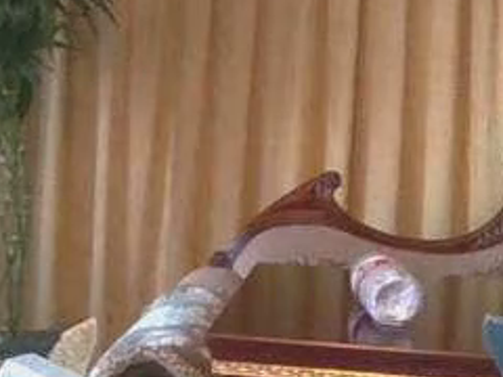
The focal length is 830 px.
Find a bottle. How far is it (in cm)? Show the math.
Position in the image: (384, 287)
Opposite edges: (365, 307), (404, 269)
Span in pixels = sqrt((404 - 365)**2 + (307 - 269)**2) = 54 px
Physical span ~ 6.1 cm
Depth = focal length * physical span / span in pixels = 830 * 6.1 / 54 = 93.8 cm
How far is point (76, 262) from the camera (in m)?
3.05
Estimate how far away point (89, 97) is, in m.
3.05
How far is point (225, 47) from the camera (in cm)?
299.7
